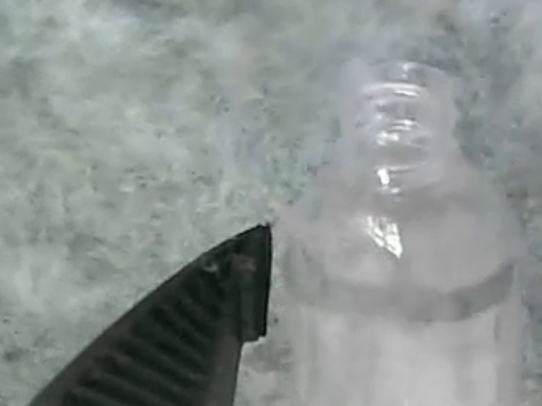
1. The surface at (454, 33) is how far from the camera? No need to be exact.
About 12 centimeters.
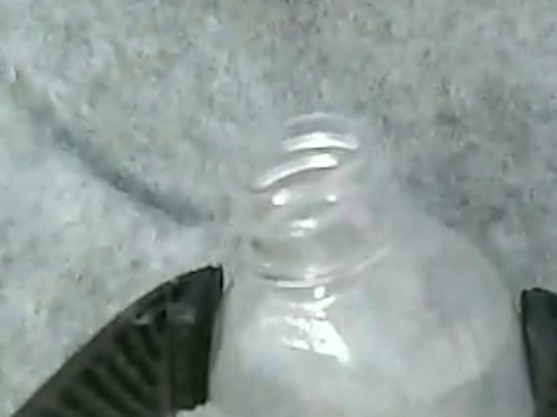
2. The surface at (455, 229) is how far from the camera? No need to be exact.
About 18 centimeters.
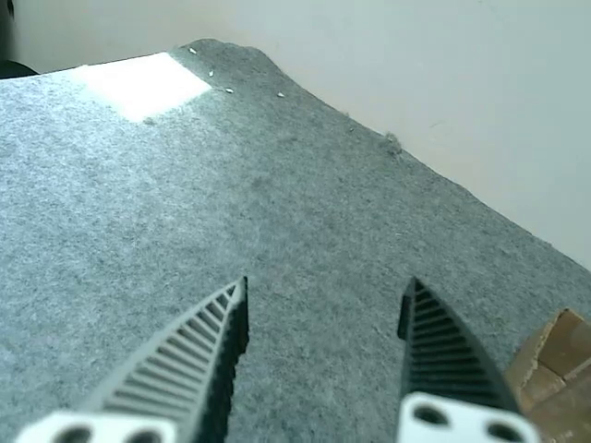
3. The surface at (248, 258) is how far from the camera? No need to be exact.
About 33 centimeters.
